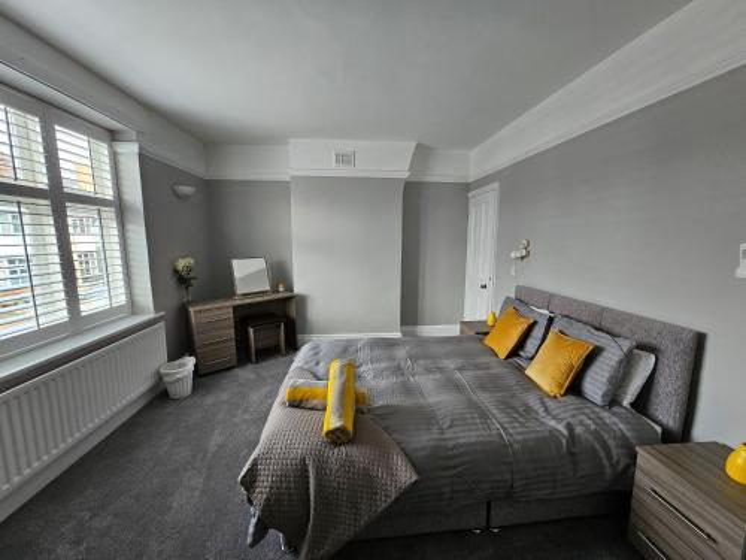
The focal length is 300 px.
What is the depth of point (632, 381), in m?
1.714
